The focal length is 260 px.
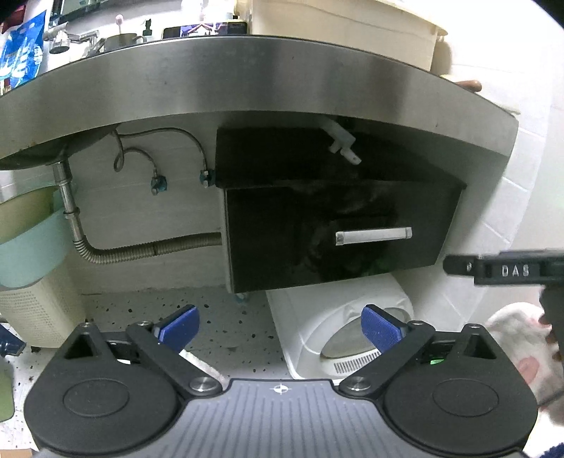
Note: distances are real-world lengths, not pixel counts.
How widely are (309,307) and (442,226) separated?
337 millimetres

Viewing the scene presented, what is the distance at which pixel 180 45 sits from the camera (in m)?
0.162

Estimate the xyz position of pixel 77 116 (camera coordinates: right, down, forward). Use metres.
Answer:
(-0.194, -0.122, 0.169)

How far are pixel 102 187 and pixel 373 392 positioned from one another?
2.913 feet

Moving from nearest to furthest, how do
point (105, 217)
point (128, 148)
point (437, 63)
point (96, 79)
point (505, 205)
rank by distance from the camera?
point (96, 79)
point (505, 205)
point (437, 63)
point (128, 148)
point (105, 217)

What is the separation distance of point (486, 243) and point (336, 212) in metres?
0.320

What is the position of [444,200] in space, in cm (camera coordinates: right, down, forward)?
(31.3, -8.4, 42.9)

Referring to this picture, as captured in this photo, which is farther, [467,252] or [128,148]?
[128,148]

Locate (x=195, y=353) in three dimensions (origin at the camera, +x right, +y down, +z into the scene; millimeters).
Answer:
(-270, 342, 736)

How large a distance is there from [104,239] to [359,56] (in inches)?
36.11

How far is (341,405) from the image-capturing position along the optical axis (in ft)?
0.173

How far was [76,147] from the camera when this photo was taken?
1.159 ft

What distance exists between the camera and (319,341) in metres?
0.525

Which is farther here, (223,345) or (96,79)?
(223,345)

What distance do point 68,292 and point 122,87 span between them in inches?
29.81

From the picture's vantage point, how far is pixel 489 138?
0.920 feet

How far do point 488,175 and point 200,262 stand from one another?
0.918 meters

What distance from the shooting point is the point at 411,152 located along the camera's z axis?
55.9 centimetres

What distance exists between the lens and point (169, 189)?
29.52 inches

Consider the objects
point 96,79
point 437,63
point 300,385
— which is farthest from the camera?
point 437,63

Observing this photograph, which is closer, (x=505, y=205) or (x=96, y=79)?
(x=96, y=79)

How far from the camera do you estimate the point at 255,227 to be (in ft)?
1.189

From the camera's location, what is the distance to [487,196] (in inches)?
14.80
